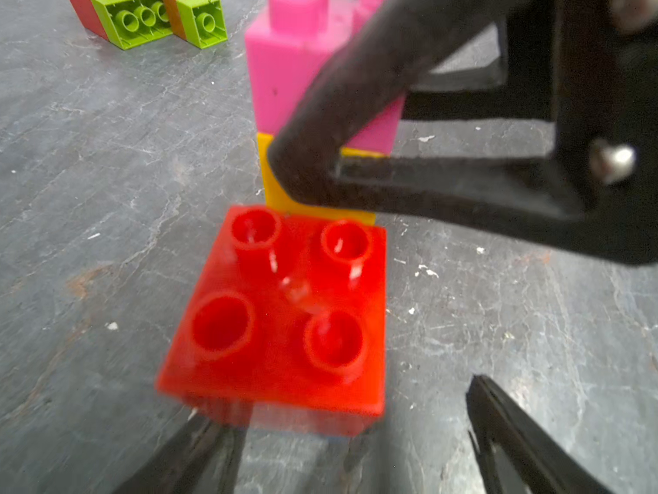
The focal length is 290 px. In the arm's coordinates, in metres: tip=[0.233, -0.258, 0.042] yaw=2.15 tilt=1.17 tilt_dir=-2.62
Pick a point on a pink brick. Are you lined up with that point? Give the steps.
Pink brick: pixel (305, 25)
Spot straight below the gripper: (348, 422)
Error right in the image ≈ -0.021 m
Error up in the image ≈ 0.040 m
Image right, in the arm's axes = (cos(yaw), sin(yaw)) = (cos(2.15), sin(2.15)) = (-0.547, 0.837)
Image up, in the arm's axes = (-sin(yaw), cos(yaw)) = (-0.837, -0.547)
Move = error right × image right + error up × image up = -0.021 × (-0.547, 0.837) + 0.040 × (-0.837, -0.547) = (-0.022, -0.039) m
Goal = tip + move = (0.233, -0.258) + (-0.022, -0.039) = (0.211, -0.297) m
Length of the move = √((-0.022)² + (-0.039)²) = 0.045 m
Lined up (within 0.02 m)? 0.045 ≥ 0.02, so no
